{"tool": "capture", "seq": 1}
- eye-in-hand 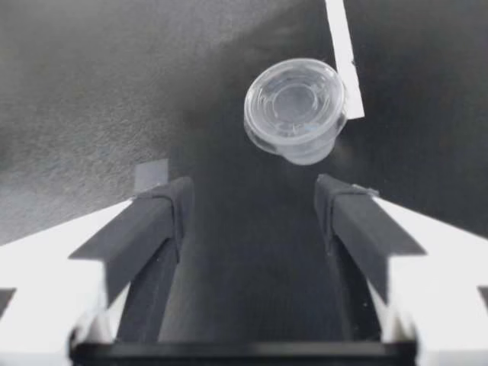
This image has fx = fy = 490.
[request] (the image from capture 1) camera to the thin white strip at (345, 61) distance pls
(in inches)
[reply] 9.5 in
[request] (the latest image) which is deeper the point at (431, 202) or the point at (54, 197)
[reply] The point at (54, 197)
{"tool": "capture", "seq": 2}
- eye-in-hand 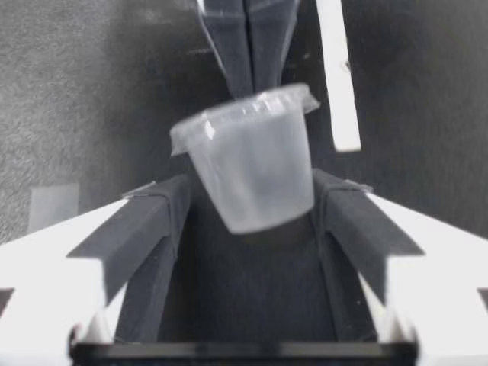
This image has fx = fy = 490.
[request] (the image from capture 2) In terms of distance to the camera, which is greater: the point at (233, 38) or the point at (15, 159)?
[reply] The point at (15, 159)
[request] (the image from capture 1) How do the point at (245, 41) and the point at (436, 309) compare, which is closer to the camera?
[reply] The point at (436, 309)
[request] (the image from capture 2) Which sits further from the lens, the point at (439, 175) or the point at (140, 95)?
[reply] The point at (140, 95)
